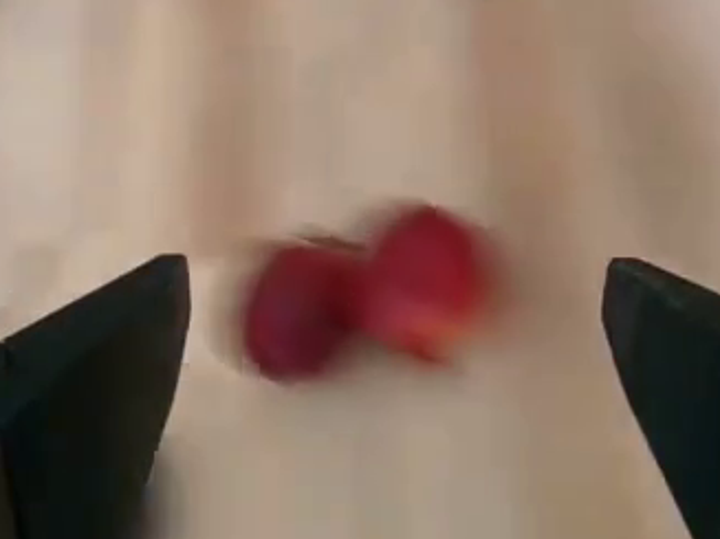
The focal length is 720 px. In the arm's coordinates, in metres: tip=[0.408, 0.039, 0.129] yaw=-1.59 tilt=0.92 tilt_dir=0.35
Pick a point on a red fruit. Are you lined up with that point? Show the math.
Red fruit: at (421, 302)
Going straight down, the gripper lands at: (559, 409)
Error right in the image ≈ -0.031 m
Error up in the image ≈ 0.028 m
Image right, in the arm's axes = (cos(yaw), sin(yaw)) = (cos(-1.59), sin(-1.59)) = (-0.019, -1.000)
Image up, in the arm's axes = (-sin(yaw), cos(yaw)) = (1.000, -0.019)
Move = error right × image right + error up × image up = -0.031 × (-0.019, -1.000) + 0.028 × (1.000, -0.019) = (0.029, 0.030) m
Target = tip + move = (0.408, 0.039) + (0.029, 0.030) = (0.437, 0.069) m
Length of the move = √(0.029² + 0.030²) = 0.042 m
Lined up (within 0.02 m)? 0.042 ≥ 0.02, so no
